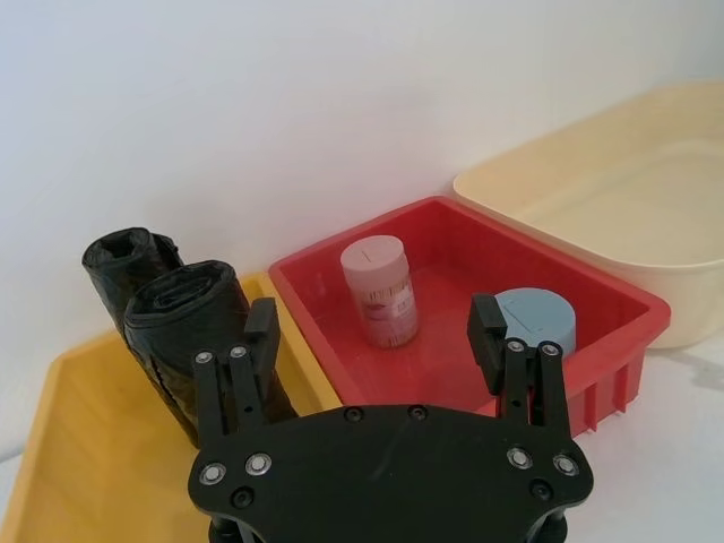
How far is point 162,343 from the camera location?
18.7 cm

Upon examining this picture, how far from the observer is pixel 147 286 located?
0.201 metres

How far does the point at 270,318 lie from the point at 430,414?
2.95 inches

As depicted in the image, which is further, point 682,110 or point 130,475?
point 682,110

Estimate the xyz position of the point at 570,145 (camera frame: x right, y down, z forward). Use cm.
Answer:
(25.3, -15.4, 53.4)

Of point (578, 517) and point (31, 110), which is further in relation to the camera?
point (31, 110)

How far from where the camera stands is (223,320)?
19.5 centimetres

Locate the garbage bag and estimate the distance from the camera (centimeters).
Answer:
[186, 333], 18.7 centimeters

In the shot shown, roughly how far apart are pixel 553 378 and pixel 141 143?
31.0 cm

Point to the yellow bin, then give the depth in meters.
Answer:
(69, 453), 0.305 meters

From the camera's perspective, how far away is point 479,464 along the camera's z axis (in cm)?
10.3

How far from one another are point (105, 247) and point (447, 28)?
341 mm

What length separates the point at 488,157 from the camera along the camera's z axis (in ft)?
1.597

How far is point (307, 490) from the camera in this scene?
0.099 metres

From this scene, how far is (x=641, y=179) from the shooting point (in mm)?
556

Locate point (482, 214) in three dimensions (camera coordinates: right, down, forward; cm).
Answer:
(10.8, -5.2, 39.7)

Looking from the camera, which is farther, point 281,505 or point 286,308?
point 286,308

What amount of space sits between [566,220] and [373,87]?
0.906 feet

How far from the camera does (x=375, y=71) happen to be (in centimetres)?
38.7
